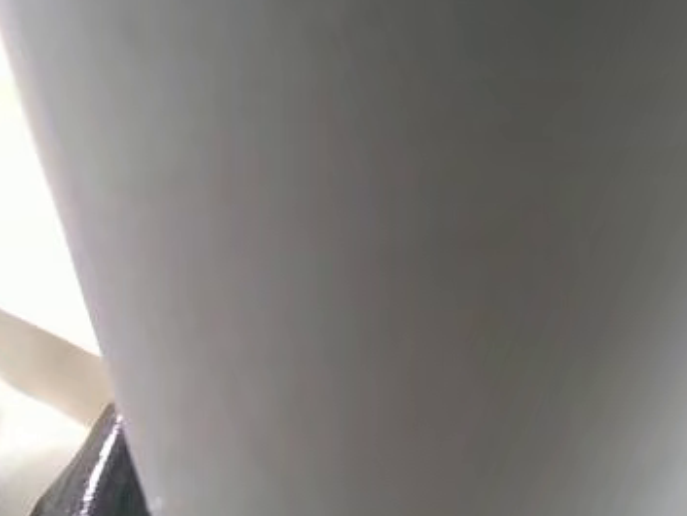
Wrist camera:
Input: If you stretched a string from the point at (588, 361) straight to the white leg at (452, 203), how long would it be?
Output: 1.6 cm.
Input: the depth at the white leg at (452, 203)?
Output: 5.3 cm.
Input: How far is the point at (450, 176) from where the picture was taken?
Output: 5.2 cm.
